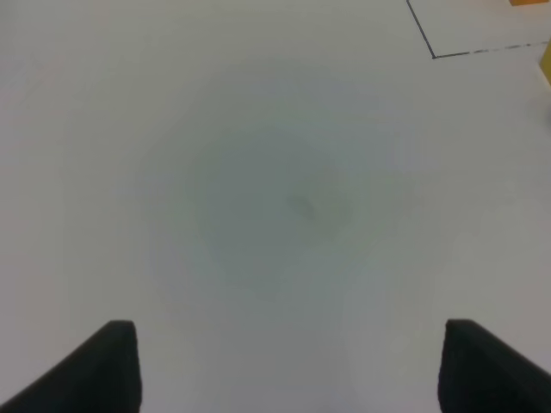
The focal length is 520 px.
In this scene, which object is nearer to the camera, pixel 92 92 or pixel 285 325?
pixel 285 325

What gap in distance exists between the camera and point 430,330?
363 millimetres

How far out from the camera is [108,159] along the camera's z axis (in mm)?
466

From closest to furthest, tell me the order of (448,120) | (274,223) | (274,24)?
1. (274,223)
2. (448,120)
3. (274,24)

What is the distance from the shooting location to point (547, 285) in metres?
0.378

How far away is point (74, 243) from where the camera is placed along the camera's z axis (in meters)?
0.418

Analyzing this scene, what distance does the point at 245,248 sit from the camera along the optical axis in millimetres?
408

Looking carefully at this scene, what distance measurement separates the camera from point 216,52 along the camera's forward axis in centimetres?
54.1

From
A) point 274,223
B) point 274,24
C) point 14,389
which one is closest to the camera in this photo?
point 14,389

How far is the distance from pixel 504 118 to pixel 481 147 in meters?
0.042

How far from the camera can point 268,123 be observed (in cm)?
48.1

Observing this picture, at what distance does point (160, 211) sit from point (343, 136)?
17.2 cm

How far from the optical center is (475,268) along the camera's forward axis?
1.272 ft

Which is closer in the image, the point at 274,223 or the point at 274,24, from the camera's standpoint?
the point at 274,223

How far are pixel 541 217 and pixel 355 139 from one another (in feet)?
0.526

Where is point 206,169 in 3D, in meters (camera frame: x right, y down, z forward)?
(-0.059, -0.029, 0.454)

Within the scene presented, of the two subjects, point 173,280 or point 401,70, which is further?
point 401,70

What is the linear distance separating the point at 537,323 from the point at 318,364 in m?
0.153

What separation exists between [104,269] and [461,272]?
0.267 metres

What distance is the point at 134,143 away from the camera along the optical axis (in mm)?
476

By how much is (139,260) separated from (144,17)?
1.006 ft

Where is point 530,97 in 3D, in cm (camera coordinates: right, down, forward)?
(23.3, -9.6, 48.1)

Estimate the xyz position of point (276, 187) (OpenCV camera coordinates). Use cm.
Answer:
(0.2, -1.4, 43.9)
